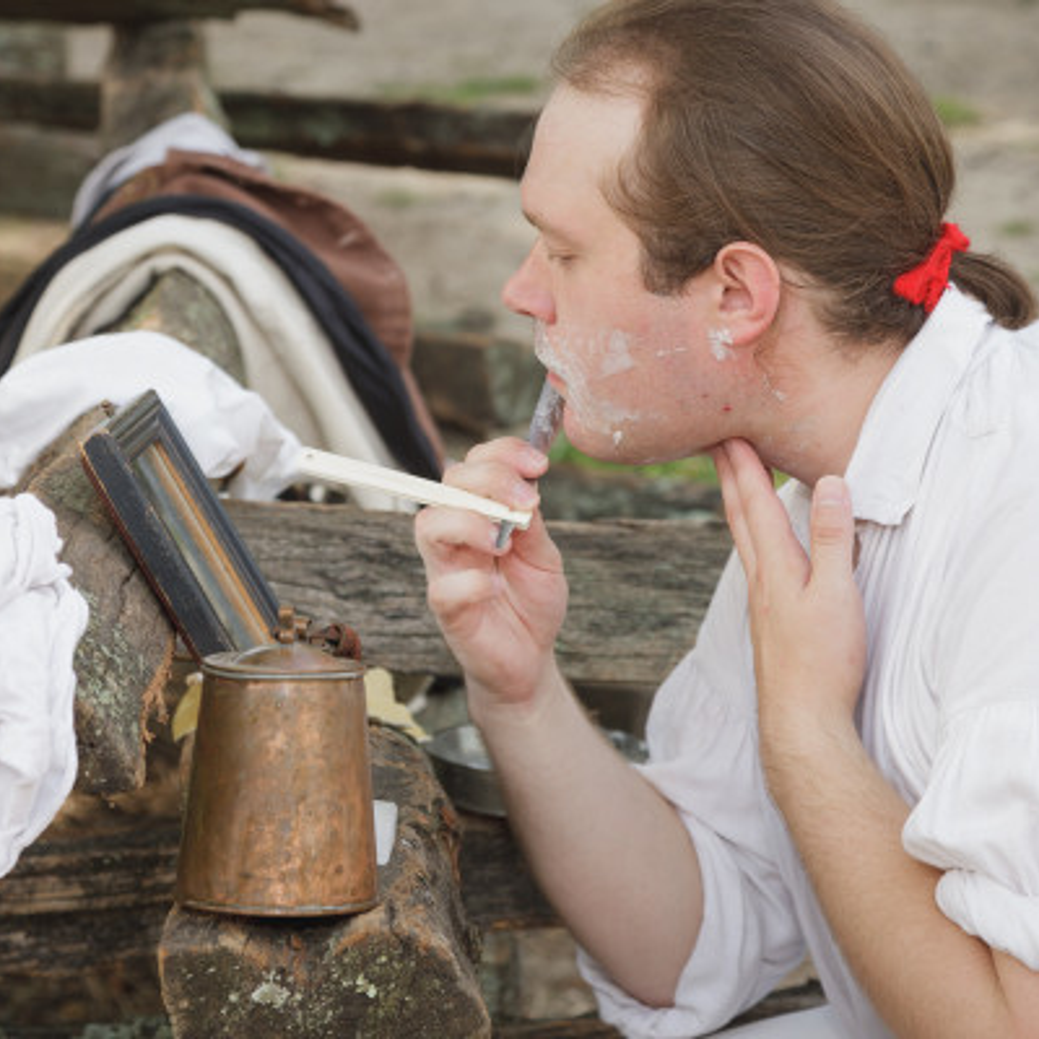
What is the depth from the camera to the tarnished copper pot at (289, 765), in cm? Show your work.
Edges: (287, 613), (270, 918)
Actual span across the view: about 30.5 cm
Span in the image = sqrt((287 - 270)^2 + (918 - 613)^2) = 305 px
Focal length: about 1750 px
Distance = focal length * actual span / span in the image = 1750 * 30.5 / 305 = 175.0 cm
